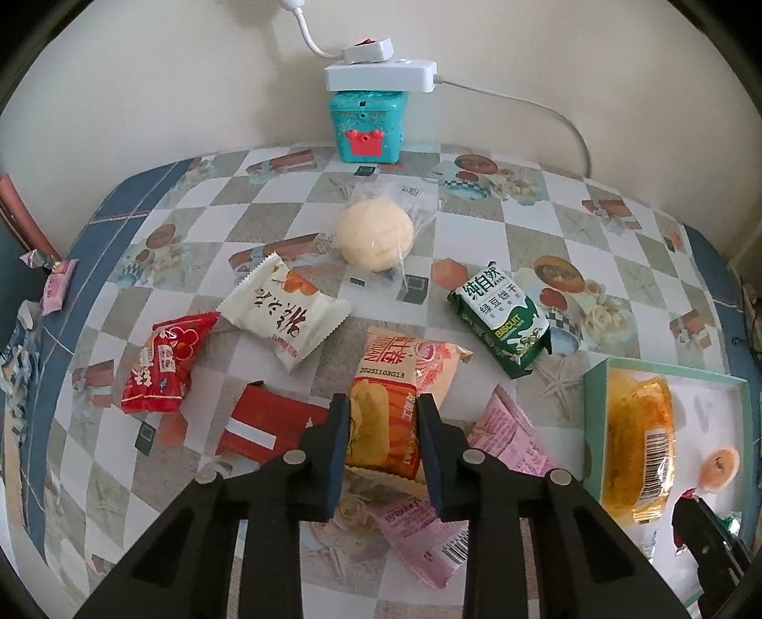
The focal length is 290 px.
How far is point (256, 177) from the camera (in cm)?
30.8
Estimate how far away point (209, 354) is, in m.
0.20
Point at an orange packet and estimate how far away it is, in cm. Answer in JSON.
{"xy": [391, 381], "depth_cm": 13.1}
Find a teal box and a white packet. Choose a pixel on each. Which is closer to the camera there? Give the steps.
Teal box: at (369, 124), depth ≈ 25.5 cm
White packet: at (286, 314), depth ≈ 18.7 cm
Comparison: 18.7 < 25.5
Answer: white packet
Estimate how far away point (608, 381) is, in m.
0.14
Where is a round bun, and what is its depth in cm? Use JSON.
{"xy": [376, 234], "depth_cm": 19.6}
